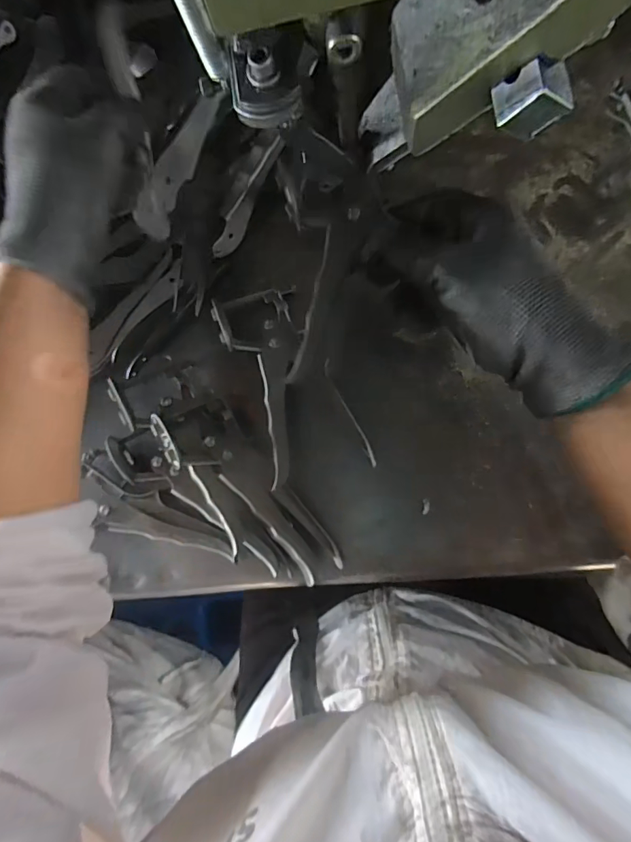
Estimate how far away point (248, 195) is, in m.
0.359
